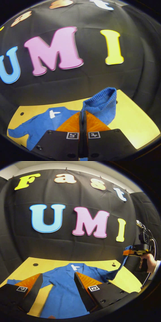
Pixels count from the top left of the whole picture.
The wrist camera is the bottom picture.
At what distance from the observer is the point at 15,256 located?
601 mm

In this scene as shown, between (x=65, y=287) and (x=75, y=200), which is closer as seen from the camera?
(x=65, y=287)

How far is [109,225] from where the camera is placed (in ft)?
2.350

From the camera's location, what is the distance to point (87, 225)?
2.226 feet

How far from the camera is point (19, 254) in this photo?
2.040 ft

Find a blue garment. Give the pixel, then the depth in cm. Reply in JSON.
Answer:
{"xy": [64, 295], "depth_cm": 27.9}

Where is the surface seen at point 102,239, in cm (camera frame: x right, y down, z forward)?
(24.5, -2.4, 75.4)

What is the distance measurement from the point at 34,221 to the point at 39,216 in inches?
3.48

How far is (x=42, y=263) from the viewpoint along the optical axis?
590 millimetres

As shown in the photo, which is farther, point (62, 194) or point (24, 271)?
point (62, 194)

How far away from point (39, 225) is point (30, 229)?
11.3cm

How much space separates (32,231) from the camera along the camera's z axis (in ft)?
1.913

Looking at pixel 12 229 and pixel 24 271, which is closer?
pixel 24 271

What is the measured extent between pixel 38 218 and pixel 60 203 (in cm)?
27.1

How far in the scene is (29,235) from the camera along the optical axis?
1.933 feet

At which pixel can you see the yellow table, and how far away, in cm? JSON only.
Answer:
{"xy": [48, 263], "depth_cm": 61.5}

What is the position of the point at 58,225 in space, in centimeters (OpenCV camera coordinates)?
(-19.4, -17.5, 62.2)

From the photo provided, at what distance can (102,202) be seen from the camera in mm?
637

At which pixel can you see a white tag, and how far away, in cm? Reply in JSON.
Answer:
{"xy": [74, 267], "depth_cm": 66.4}

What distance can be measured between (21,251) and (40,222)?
47.7cm
